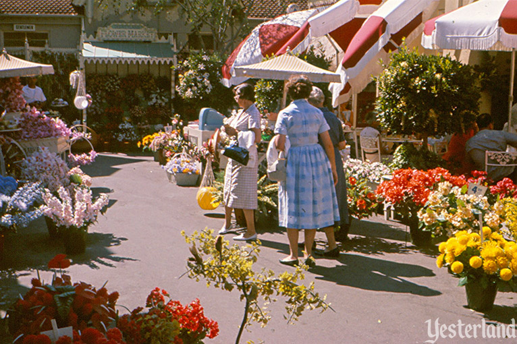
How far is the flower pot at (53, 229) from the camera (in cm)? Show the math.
Endpoints: (49, 217), (55, 239)
Physical size ≈ 27.2 cm
Size in the image = √((55 − 49)² + (239 − 217)²) = 23 px
Focal length ≈ 580 px
Depth = focal length × physical size / size in the image = 580 × 27.2 / 23 = 685.9 cm
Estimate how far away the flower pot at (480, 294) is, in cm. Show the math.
Endpoints: (465, 292), (497, 292)
Physical size ≈ 25.7 cm
Size in the image = 497 − 465 = 32 px
Depth = focal length × physical size / size in the image = 580 × 25.7 / 32 = 465.8 cm
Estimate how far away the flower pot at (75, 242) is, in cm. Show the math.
Endpoints: (73, 226), (73, 255)
Physical size ≈ 32.1 cm
Size in the image = 255 − 226 = 29 px
Depth = focal length × physical size / size in the image = 580 × 32.1 / 29 = 642.0 cm
